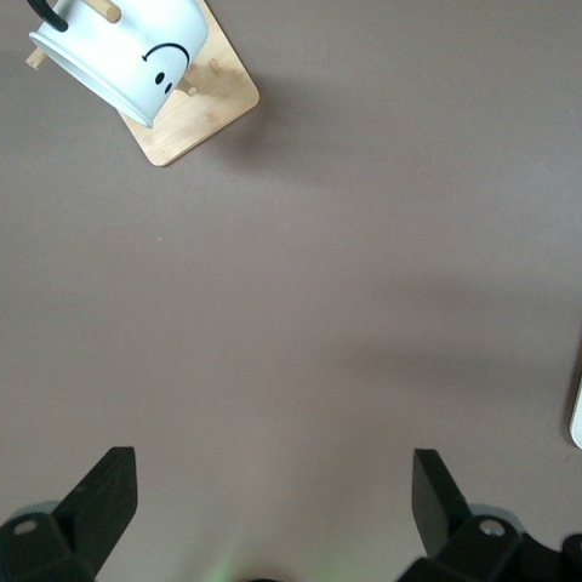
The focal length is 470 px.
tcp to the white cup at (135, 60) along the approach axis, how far 16.2 cm
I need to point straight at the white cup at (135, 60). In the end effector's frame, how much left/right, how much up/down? left 10.2 cm; up 20.5 cm
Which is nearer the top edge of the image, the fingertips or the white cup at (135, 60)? the white cup at (135, 60)
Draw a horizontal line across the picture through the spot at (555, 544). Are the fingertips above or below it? above
